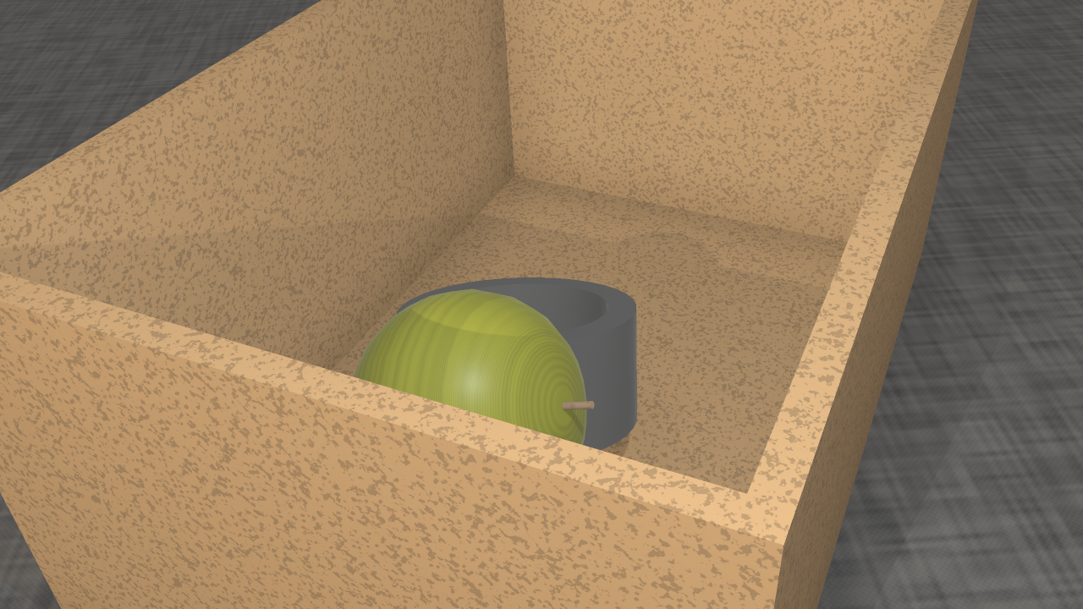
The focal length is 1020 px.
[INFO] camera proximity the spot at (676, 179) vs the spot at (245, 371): the spot at (245, 371)
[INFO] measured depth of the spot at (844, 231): 22.6 inches
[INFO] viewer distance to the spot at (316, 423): 9.5 inches
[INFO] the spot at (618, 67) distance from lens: 22.6 inches
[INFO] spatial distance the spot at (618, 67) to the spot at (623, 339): 9.1 inches
